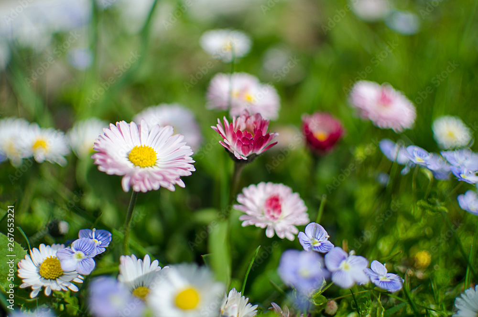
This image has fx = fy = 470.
width across the green flower stem at pixel (128, 223) = 0.2 centimetres.
est. length of the pink pompom daisy at pixel (144, 156) = 3.1 centimetres.
3D distance between the flower center disc at pixel (142, 156) and the green flower stem at pixel (128, 223) = 2.2 centimetres.
the blue veronica flower at pixel (302, 270) measured width = 1.3 centimetres.
